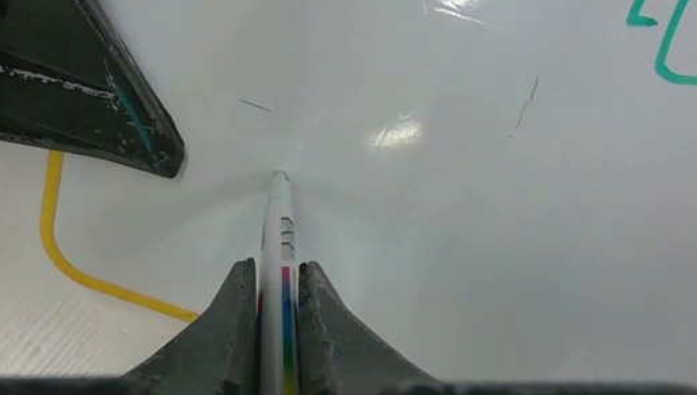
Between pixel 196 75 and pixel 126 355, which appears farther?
pixel 126 355

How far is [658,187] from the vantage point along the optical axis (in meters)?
0.224

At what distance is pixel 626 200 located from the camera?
227 millimetres

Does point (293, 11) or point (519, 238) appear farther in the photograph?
point (519, 238)

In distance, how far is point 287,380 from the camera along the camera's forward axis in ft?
0.330

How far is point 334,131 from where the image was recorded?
0.216 meters

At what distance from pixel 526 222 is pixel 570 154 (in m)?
0.031

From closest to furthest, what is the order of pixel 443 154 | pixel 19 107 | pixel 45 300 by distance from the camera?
pixel 19 107
pixel 443 154
pixel 45 300

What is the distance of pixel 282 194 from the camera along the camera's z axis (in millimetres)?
197

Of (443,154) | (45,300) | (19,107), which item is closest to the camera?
(19,107)

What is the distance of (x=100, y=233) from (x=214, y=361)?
0.614ft

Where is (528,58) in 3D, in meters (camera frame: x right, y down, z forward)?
(0.060, -0.046, 0.203)

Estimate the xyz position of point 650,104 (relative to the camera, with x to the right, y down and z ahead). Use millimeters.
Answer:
(102, -31, 210)

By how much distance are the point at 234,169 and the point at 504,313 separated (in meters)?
0.128

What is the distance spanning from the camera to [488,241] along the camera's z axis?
237 mm

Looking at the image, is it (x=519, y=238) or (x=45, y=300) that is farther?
(x=45, y=300)

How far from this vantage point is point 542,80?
207 millimetres

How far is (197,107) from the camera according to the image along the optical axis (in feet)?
0.695

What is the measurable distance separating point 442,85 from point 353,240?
71 millimetres

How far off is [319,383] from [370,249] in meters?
0.165

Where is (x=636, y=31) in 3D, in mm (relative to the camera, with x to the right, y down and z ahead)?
(92, -53, 199)

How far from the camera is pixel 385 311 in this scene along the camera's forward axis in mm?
255

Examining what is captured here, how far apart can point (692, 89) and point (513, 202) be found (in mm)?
68
